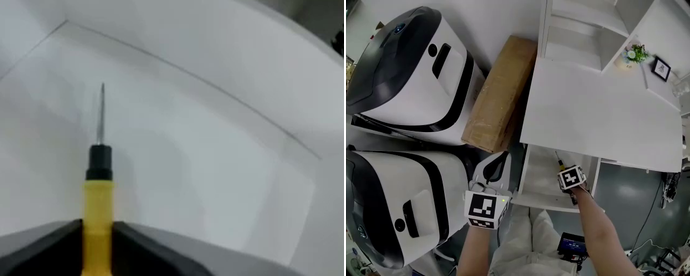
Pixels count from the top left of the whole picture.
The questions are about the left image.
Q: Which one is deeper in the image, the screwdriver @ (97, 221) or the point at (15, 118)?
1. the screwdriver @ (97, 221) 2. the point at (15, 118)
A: 2.
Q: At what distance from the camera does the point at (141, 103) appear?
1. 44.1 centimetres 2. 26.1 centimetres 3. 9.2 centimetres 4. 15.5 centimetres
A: 4.
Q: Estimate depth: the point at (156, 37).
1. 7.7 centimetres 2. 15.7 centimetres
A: 2.
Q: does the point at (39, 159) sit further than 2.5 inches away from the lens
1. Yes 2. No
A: 1.
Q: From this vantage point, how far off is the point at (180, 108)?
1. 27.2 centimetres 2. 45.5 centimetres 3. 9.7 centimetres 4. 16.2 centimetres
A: 4.
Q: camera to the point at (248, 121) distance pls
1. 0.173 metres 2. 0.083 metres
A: 1.
